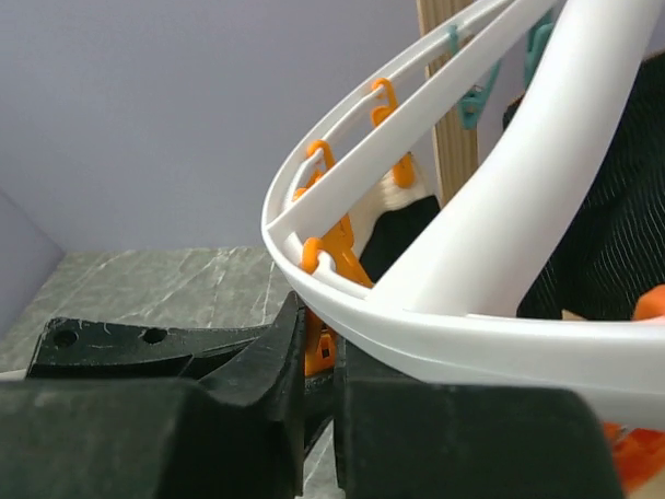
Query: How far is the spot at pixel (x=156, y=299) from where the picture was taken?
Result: 79.7 cm
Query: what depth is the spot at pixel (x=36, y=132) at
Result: 72.6 cm
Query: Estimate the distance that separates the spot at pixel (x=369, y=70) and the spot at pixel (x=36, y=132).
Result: 58.0 cm
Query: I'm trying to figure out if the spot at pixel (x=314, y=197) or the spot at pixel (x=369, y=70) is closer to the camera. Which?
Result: The spot at pixel (x=314, y=197)
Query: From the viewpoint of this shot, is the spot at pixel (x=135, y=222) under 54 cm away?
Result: No
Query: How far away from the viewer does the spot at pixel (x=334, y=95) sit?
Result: 55.5 cm
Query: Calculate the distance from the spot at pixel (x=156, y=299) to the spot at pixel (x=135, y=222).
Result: 17.0 cm
